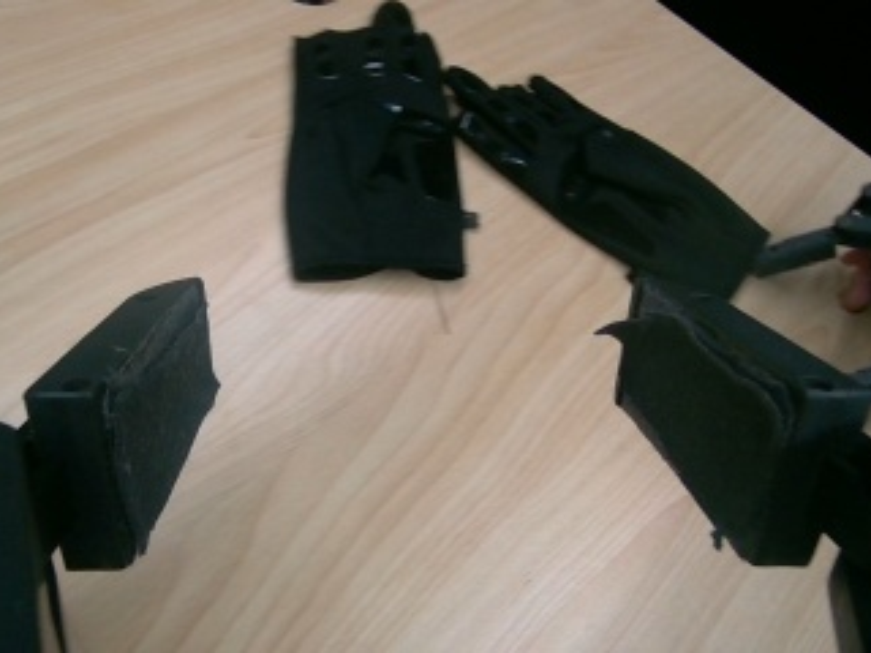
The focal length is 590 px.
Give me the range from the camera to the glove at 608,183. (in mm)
356 mm.
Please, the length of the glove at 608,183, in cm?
21.3 cm.
